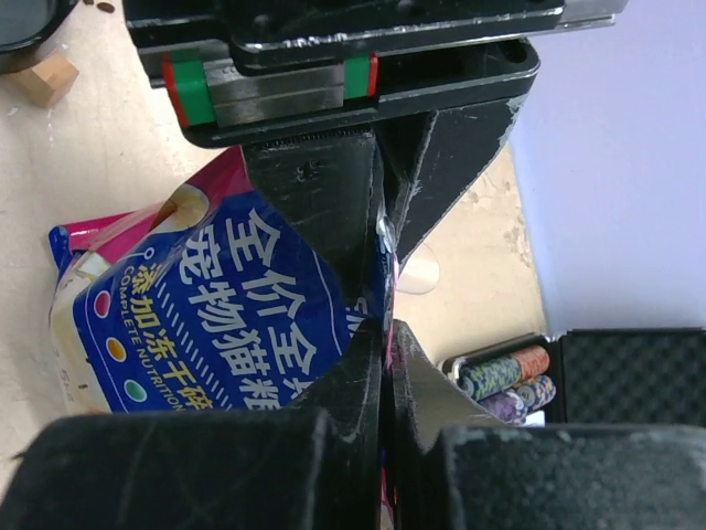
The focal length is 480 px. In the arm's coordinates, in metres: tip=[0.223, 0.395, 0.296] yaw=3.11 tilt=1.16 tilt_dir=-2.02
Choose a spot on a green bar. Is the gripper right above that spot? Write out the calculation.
Green bar: at (185, 71)
Going straight down, the gripper lands at: (130, 356)
Error right in the image ≈ -0.081 m, ignoring height (the point only appears right of the landing spot because of the viewpoint)
Error up in the image ≈ 0.037 m
Image right, in the arm's axes = (cos(yaw), sin(yaw)) = (cos(3.11), sin(3.11)) = (-1.000, 0.032)
Image up, in the arm's axes = (-sin(yaw), cos(yaw)) = (-0.032, -1.000)
Move = error right × image right + error up × image up = -0.081 × (-1.000, 0.032) + 0.037 × (-0.032, -1.000) = (0.080, -0.040) m
New position = tip + move = (0.223, 0.395) + (0.080, -0.040) = (0.303, 0.355) m
Length of the move = √(0.080² + (-0.040)²) = 0.089 m
Lined up (within 0.02 m)? 0.089 ≥ 0.02, so no
